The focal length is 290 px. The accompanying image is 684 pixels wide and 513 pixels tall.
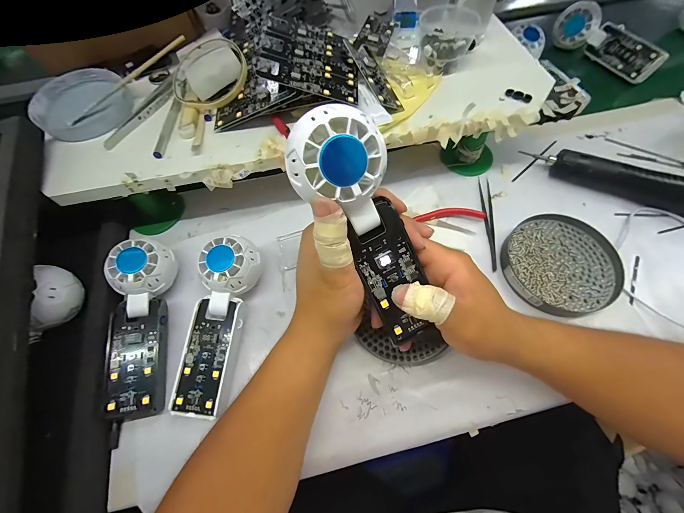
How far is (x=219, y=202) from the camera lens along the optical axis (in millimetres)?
383

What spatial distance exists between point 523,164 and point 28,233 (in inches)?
21.74

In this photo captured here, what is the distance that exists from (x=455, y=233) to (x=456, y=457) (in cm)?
36.5

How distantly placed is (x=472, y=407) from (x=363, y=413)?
0.10 meters

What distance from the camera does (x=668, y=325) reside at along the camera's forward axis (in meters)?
0.29

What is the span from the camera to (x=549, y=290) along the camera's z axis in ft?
0.99

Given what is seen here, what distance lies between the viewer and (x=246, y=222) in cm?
36.9

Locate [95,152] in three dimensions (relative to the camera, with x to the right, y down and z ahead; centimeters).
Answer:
(-27.0, -11.4, 31.4)

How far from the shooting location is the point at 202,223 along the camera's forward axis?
0.37m

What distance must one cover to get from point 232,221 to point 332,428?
266 millimetres

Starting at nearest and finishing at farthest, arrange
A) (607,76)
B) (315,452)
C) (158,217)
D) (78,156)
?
(315,452), (78,156), (158,217), (607,76)

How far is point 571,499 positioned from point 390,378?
13.85 inches

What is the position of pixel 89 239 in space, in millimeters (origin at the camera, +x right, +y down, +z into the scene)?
(-286, -19, 327)

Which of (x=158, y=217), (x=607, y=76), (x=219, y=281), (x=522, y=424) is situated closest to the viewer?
(x=219, y=281)

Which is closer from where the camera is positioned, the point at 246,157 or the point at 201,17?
the point at 246,157

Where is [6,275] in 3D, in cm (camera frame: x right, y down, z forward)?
(-27.2, 1.5, 23.3)

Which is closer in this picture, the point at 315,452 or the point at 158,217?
the point at 315,452

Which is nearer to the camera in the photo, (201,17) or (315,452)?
(315,452)

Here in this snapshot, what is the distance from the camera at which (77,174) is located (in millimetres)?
304

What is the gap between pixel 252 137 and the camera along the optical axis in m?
0.31

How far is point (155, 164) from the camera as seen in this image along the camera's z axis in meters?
0.30

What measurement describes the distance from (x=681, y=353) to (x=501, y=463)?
1.036ft

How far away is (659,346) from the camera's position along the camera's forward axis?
0.775 ft
